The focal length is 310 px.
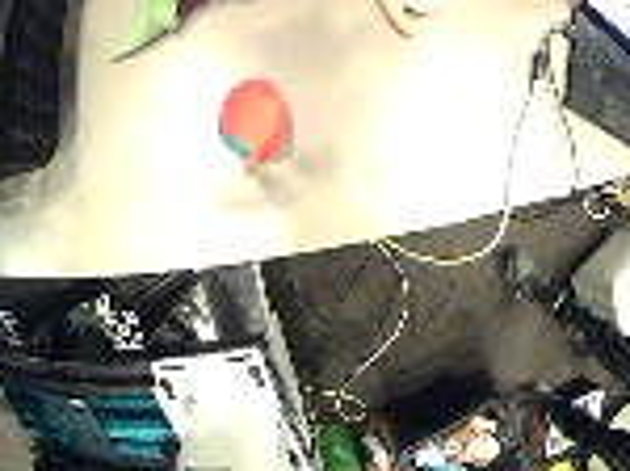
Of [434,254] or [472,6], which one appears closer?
[472,6]

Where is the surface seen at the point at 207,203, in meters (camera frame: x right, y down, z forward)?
(-0.131, -0.033, 0.397)

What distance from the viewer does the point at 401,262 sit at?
3.662 feet

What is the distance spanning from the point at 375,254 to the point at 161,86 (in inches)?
34.80

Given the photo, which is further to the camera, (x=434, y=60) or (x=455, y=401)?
(x=455, y=401)

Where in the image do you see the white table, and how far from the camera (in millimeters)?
(359, 153), 401 millimeters

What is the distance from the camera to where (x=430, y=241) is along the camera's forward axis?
1.153m

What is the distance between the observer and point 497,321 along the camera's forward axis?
3.874 feet

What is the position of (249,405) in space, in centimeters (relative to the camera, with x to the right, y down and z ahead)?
(-8.4, 19.1, 36.1)

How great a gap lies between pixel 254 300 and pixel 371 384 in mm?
660

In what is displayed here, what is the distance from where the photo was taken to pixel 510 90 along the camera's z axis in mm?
404

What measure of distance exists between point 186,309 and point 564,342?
1.589 metres

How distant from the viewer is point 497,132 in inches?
16.25

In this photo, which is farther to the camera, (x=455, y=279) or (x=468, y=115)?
(x=455, y=279)

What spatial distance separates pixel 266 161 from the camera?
0.369m

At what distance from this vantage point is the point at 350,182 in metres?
0.406

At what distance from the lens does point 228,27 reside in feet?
1.199

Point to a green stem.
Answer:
[161, 10]

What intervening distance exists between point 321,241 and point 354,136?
141 millimetres

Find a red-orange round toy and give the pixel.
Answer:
(258, 124)
